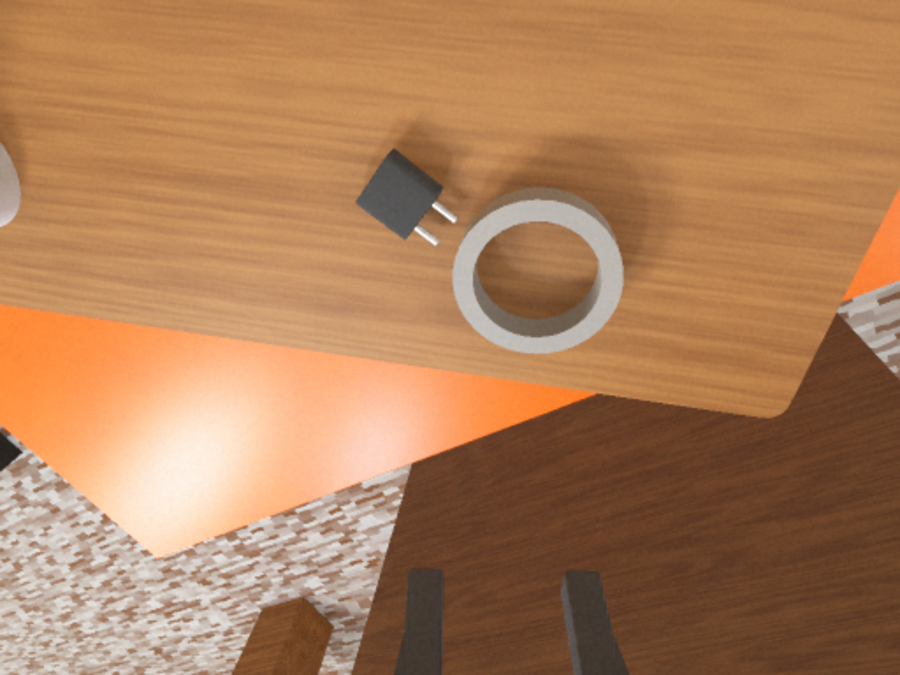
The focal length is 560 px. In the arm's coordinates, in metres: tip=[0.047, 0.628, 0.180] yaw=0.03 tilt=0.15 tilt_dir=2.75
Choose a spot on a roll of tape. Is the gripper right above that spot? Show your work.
Roll of tape: pixel (551, 327)
Going straight down, the gripper lands at: (532, 186)
Gap right in the picture: about 0.018 m
Gap up in the picture: about -0.086 m
Picture right, in the arm's axes = (cos(yaw), sin(yaw)) = (cos(0.03), sin(0.03)) = (1.000, 0.030)
Picture up, in the arm's axes = (-sin(yaw), cos(yaw)) = (-0.030, 1.000)
Move = gap right * picture right + gap up * picture up = 0.018 * (1.000, 0.030) + (-0.086) * (-0.030, 1.000) = (0.021, -0.085) m
Target = tip + move = (0.047, 0.628) + (0.021, -0.085) = (0.068, 0.543) m
Distance to move = sqrt(0.021^2 + (-0.085)^2) = 0.088 m
Lined up (within 0.02 m)? 0.088 >= 0.02, so no
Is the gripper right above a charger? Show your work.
Charger: pixel (403, 195)
Going straight down, the gripper lands at: (532, 186)
Gap right in the picture: about -0.074 m
Gap up in the picture: about -0.004 m
Picture right, in the arm's axes = (cos(yaw), sin(yaw)) = (cos(0.03), sin(0.03)) = (1.000, 0.030)
Picture up, in the arm's axes = (-sin(yaw), cos(yaw)) = (-0.030, 1.000)
Move = gap right * picture right + gap up * picture up = -0.074 * (1.000, 0.030) + (-0.004) * (-0.030, 1.000) = (-0.074, -0.006) m
Target = tip + move = (0.047, 0.628) + (-0.074, -0.006) = (-0.027, 0.622) m
Distance to move = sqrt((-0.074)^2 + (-0.006)^2) = 0.074 m
Lined up (within 0.02 m)? 0.074 >= 0.02, so no
